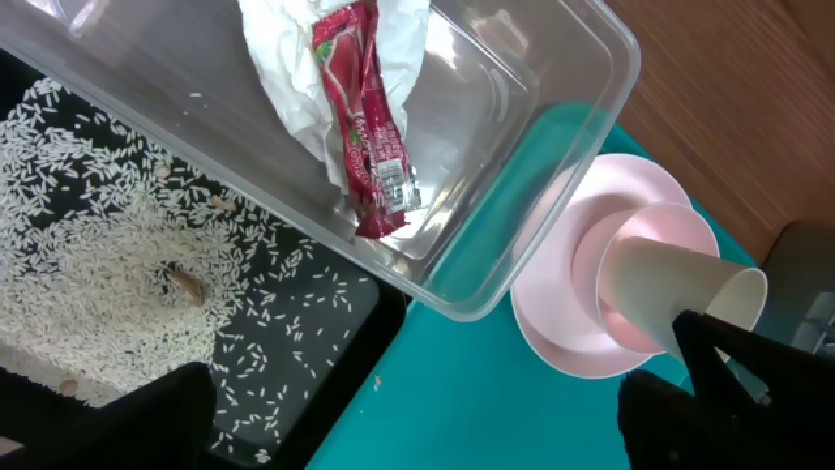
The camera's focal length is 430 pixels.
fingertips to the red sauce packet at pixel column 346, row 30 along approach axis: 0.200 meters.
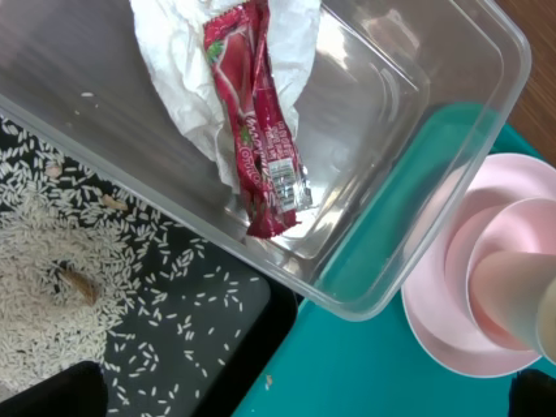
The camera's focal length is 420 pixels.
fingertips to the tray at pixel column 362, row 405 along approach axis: 0.180 meters.
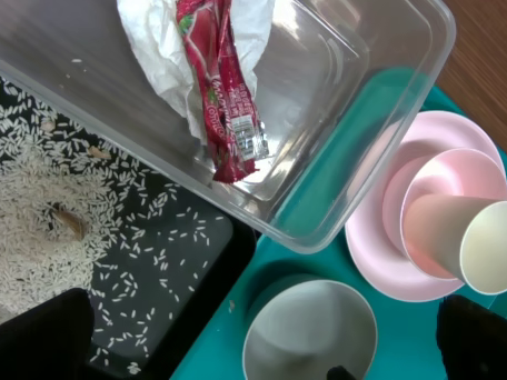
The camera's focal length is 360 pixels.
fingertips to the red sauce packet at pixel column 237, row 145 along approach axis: 0.181 meters.
